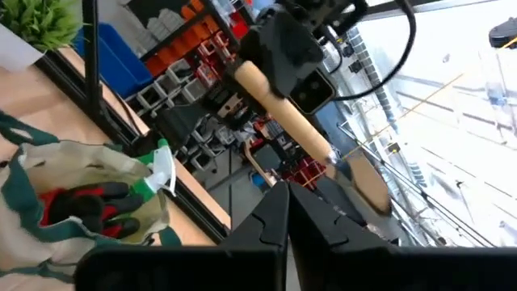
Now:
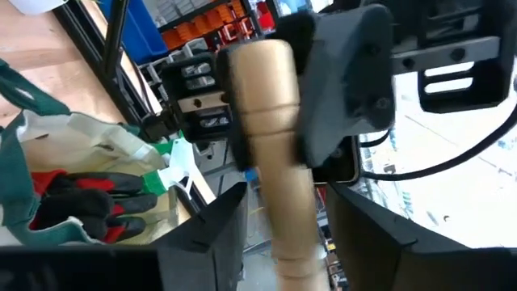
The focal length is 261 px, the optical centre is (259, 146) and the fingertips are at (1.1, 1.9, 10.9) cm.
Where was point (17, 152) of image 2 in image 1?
[22, 175]
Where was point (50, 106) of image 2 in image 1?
[42, 138]
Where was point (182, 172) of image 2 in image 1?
[166, 176]
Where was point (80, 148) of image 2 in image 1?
[74, 170]
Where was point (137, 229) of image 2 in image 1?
[133, 227]
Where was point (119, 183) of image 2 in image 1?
[108, 188]
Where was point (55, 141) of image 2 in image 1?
[52, 167]
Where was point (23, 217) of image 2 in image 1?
[34, 218]
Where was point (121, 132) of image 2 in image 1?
[106, 150]
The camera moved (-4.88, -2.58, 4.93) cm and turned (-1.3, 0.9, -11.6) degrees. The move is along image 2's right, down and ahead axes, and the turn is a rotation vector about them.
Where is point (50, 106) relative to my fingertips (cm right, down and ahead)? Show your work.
Match in image 1: (42, 138)
Lens distortion: small
Corrected for the turn = (42, 138) rotated by (1.3, -0.9, 11.6) degrees = (41, 87)
Parallax in y = 87 − 106 = -19 px
Pixels from centre = 87 − 146 = -59 px
Depth = (focal length × move down − pixels from centre × move ahead) ÷ parallax = (261 × (-2.58) − (-59) × 4.93) ÷ (-19) = (-673.38 − (-290.87)) ÷ (-19) = -382.51 ÷ (-19) = 20.1 cm
Right of the camera ≈ -16.3 cm
Down from the camera ≈ -3.2 cm
From the fingertips = (right, down, depth) − fingertips = (-16.3, -3.2, 20.1) − (1.1, 1.9, 10.9) = (-17.4, -5.1, 9.2) cm
If I closed now, would that point be between the fingertips? no
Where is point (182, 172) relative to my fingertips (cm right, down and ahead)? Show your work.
Match in image 1: (166, 176)
Lens distortion: small
Corrected for the turn = (166, 176) rotated by (1.3, -0.9, 11.6) degrees = (158, 150)
Parallax in x = 158 − 182 = -24 px
Pixels from centre = 158 − 259 = -101 px
Depth = (focal length × move right − pixels from centre × move ahead) ÷ parallax = (261 × (-4.88) − (-101) × 4.93) ÷ (-24) = (-1273.68 − (-497.93)) ÷ (-24) = -775.75 ÷ (-24) = 32.3 cm
Right of the camera = (x − centre x) × depth ÷ focal length = (182 − 259) × 32.3 ÷ 261 = -9.5 cm
Down from the camera = (y − centre y) × depth ÷ focal length = (172 − 146) × 32.3 ÷ 261 = 3.2 cm
From the fingertips = (right, down, depth) − fingertips = (-9.5, 3.2, 32.3) − (1.1, 1.9, 10.9) = (-10.6, 1.3, 21.4) cm
If I closed now, would that point be between the fingertips? no
